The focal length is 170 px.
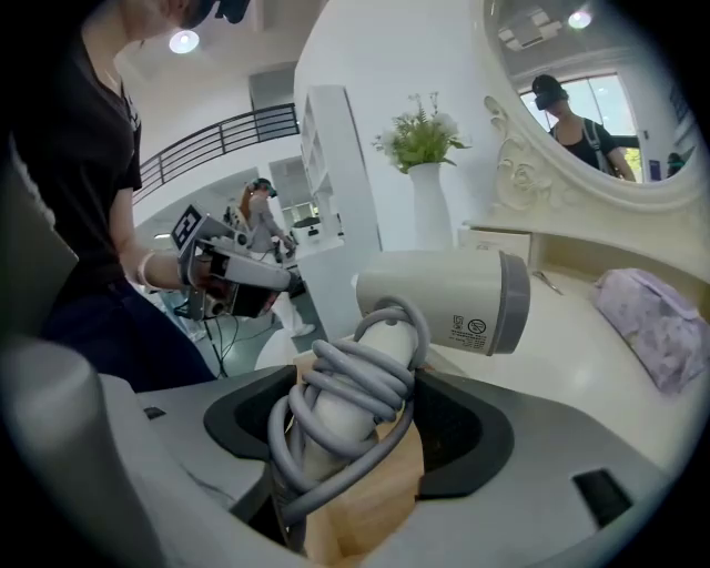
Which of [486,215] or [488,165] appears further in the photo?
[486,215]

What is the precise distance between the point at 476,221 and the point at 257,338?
6.437 feet

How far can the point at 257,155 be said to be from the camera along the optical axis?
6.456ft

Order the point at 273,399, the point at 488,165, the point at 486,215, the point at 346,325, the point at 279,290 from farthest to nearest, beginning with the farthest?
the point at 346,325 → the point at 486,215 → the point at 488,165 → the point at 279,290 → the point at 273,399

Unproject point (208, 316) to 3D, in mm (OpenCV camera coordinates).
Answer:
(-186, 44, 168)

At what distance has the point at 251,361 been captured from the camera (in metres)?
1.306

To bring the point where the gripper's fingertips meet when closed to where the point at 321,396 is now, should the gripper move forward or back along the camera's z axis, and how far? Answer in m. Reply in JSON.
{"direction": "back", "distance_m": 0.040}

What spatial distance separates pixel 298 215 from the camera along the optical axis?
2962 mm

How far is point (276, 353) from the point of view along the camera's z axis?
26.5cm

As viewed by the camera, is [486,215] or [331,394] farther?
[486,215]

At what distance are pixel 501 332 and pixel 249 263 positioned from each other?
0.725ft

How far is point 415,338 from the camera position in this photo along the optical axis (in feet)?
0.291

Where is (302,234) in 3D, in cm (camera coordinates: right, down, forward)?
(-71.0, -63.5, 213.4)

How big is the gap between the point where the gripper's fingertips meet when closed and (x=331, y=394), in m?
0.040

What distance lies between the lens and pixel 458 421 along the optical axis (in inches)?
1.86

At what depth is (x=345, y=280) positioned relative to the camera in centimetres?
118.3

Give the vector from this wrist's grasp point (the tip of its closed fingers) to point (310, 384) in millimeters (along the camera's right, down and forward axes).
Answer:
(-15, -3, -34)

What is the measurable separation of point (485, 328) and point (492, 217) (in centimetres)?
47.5

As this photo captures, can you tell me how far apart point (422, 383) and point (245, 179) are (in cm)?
332.0

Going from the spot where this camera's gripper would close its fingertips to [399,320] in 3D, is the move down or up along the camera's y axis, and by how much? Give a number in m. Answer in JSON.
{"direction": "up", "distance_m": 0.031}

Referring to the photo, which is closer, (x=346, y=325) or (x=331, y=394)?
(x=331, y=394)

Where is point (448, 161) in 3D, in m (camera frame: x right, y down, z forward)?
(0.215, -0.278, 0.306)

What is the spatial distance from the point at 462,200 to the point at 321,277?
0.914m

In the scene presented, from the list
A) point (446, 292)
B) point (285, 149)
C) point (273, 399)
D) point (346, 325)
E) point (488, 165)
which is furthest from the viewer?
point (285, 149)

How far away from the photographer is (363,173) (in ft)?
3.290

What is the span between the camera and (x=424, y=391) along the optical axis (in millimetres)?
70

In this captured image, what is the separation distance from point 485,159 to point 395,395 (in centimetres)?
56.7
